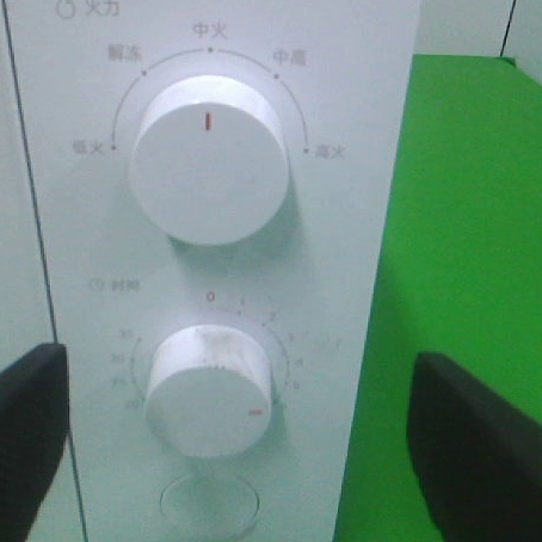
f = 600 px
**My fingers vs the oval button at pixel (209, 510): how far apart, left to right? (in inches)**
left: 0.5 inches

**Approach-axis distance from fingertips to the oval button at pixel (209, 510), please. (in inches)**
about 2.6 inches

